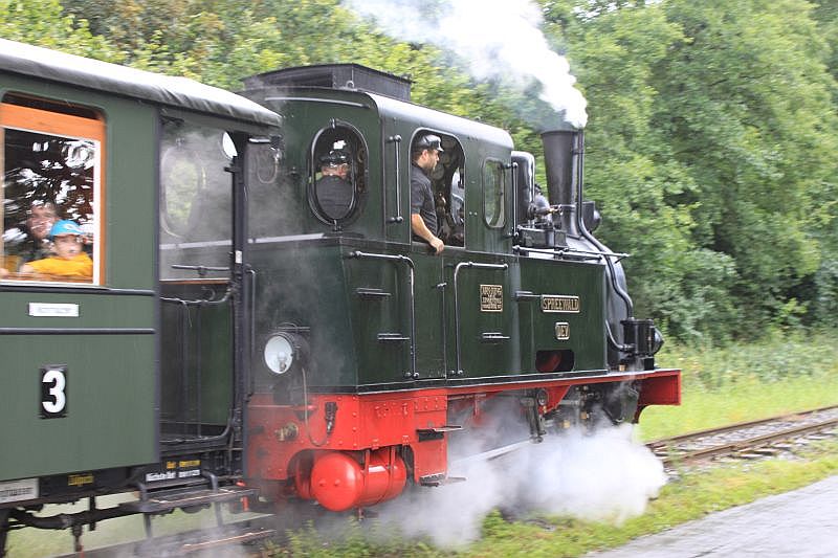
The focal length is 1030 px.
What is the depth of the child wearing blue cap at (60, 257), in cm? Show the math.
Endpoints: (20, 268), (93, 268)
True span ≈ 33.6 cm
Span in the image = 93 − 20 = 73 px
Distance = focal length × true span ÷ span in the image = 1030 × 33.6 ÷ 73 = 474.1 cm
